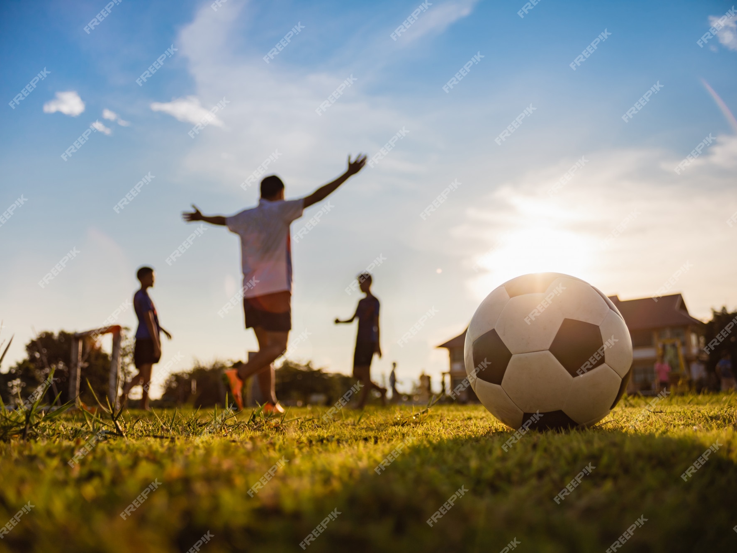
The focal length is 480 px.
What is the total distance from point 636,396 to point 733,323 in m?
29.0

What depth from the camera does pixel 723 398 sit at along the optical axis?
21.7ft

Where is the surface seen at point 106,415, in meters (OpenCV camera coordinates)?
(-2.52, 1.34, 4.59)

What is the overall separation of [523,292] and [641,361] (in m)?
38.5

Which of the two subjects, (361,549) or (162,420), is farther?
(162,420)

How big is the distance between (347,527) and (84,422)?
144 inches

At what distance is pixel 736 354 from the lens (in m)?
30.9

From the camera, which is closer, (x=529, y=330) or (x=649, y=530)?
(x=649, y=530)

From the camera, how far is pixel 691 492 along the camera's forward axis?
182 centimetres

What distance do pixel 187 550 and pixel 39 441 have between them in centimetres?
220

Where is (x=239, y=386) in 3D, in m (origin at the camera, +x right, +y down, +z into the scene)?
(-1.35, 1.15, 5.00)

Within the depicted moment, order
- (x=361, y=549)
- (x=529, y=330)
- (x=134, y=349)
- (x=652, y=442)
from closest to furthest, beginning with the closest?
(x=361, y=549), (x=652, y=442), (x=529, y=330), (x=134, y=349)

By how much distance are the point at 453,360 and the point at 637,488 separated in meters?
44.9

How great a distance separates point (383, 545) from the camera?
127 cm

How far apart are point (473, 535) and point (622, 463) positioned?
1139 millimetres

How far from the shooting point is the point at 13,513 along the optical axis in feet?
5.08

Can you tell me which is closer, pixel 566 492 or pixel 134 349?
pixel 566 492

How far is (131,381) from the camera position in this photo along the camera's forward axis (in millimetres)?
6945

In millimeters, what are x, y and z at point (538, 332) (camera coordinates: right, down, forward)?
(1249, 415, 3520)

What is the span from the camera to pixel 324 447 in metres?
2.84

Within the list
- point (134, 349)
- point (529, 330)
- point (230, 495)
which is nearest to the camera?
point (230, 495)

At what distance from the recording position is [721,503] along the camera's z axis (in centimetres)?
175

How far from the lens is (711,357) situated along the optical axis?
103ft
